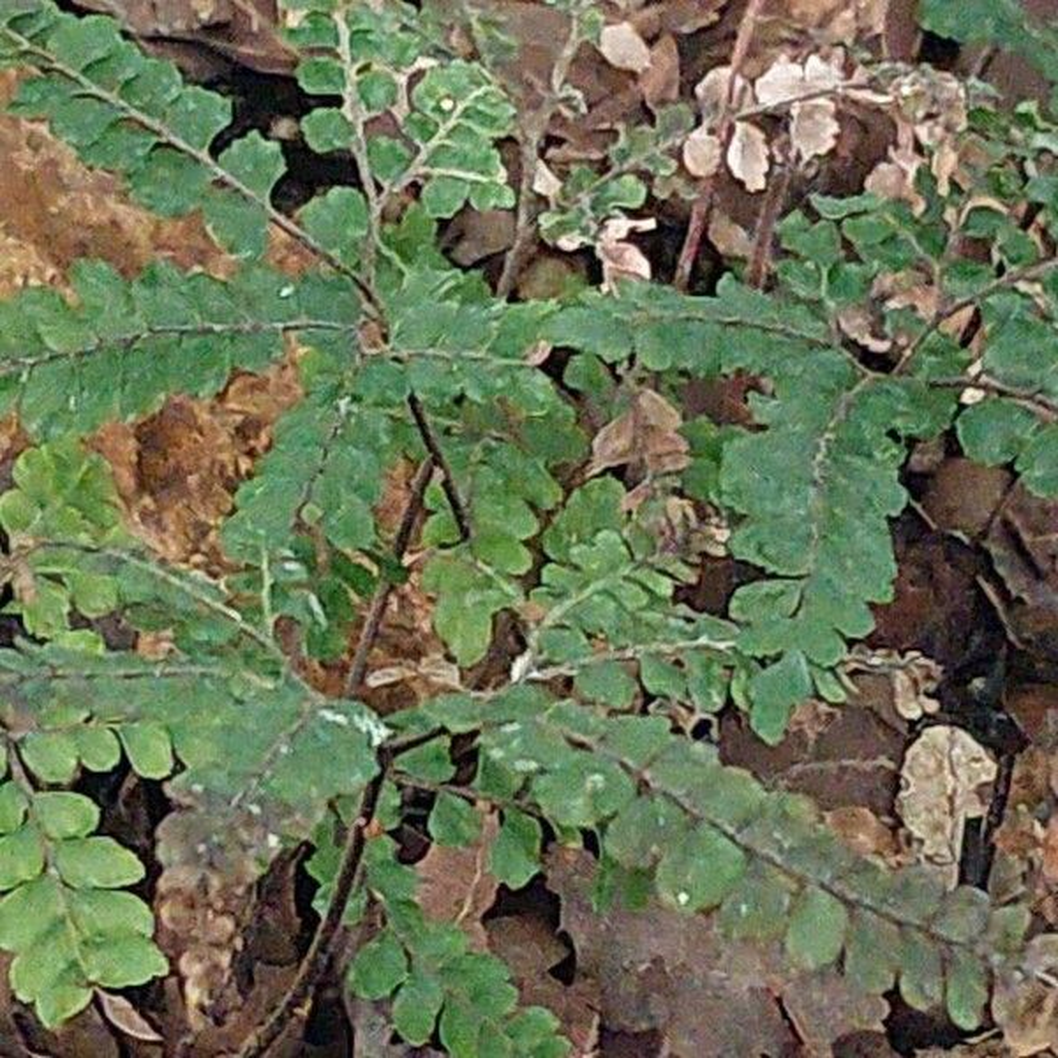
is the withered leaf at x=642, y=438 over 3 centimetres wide No.
